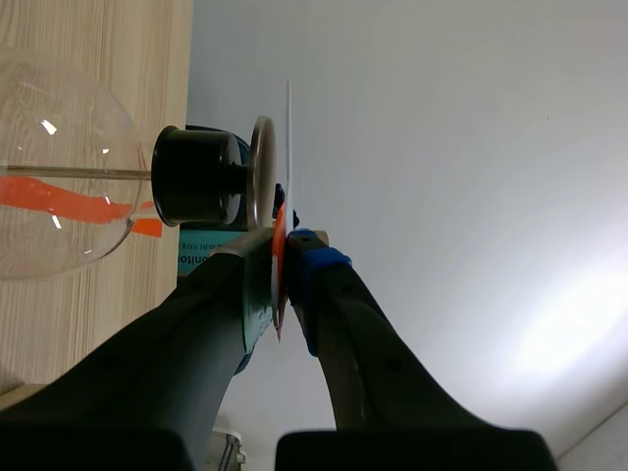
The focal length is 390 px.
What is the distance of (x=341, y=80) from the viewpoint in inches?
34.14

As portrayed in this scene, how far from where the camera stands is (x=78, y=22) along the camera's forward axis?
0.27m

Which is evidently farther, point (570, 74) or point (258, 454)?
point (258, 454)

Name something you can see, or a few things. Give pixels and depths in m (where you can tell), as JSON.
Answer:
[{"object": "metal cap", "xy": [262, 172], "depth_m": 0.142}, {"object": "disc", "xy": [287, 147]}, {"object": "black stopper", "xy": [197, 175], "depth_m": 0.134}]

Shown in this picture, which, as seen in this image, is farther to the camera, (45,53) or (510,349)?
(510,349)

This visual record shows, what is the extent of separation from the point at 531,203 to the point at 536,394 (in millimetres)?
1147

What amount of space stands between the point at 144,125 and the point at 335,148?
633 millimetres

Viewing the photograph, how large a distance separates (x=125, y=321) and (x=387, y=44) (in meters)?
0.75

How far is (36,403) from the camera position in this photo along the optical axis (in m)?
0.05

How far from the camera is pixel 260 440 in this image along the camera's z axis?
6.761 ft

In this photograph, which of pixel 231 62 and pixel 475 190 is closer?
pixel 231 62

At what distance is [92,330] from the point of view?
30.5 centimetres

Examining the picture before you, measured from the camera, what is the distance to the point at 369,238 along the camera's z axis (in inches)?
45.99

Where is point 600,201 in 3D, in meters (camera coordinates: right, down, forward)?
(0.782, -0.089, 1.060)

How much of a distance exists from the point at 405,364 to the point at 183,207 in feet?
0.34

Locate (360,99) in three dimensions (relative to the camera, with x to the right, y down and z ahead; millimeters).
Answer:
(94, -312, 894)

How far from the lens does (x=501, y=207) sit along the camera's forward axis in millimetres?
1084

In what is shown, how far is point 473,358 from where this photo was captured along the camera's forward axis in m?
1.57
